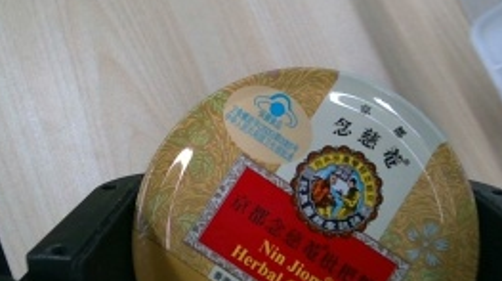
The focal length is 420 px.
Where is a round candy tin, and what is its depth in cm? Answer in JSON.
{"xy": [304, 249], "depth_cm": 7.9}
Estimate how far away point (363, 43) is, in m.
0.19
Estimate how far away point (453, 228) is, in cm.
7.9
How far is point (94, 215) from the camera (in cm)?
7.9
